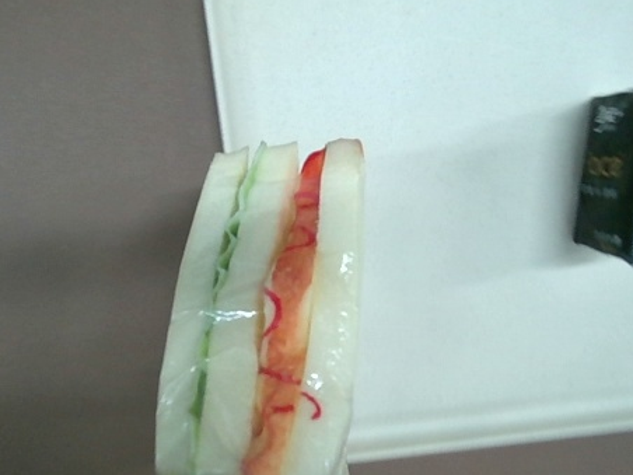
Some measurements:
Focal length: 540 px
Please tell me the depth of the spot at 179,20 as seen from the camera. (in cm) 26.8cm.
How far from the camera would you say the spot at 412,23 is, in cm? 26.8cm.
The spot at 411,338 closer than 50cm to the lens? Yes.
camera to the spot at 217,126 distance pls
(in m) 0.275m.
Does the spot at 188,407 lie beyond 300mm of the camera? No.
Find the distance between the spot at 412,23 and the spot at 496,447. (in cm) 23.4cm.
